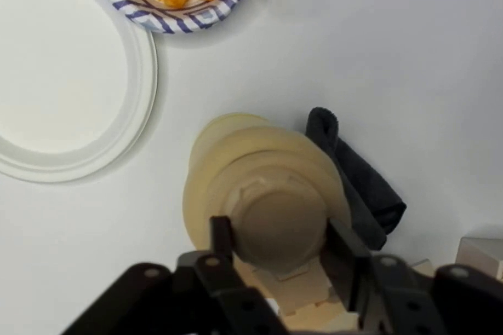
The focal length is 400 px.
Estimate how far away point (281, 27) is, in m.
0.376
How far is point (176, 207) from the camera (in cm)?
42.3
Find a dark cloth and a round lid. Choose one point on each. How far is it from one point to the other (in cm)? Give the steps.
Dark cloth: pixel (377, 206), depth ≈ 39.8 cm
Round lid: pixel (275, 203), depth ≈ 15.2 cm
Offset across the image ≈ 14.6 cm
Depth offset = 39.8 - 15.2 = 24.6 cm
Straight-line distance = sqrt(offset across the image^2 + depth offset^2) = sqrt(14.6^2 + 24.6^2) = 28.6 cm
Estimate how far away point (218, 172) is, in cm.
19.7
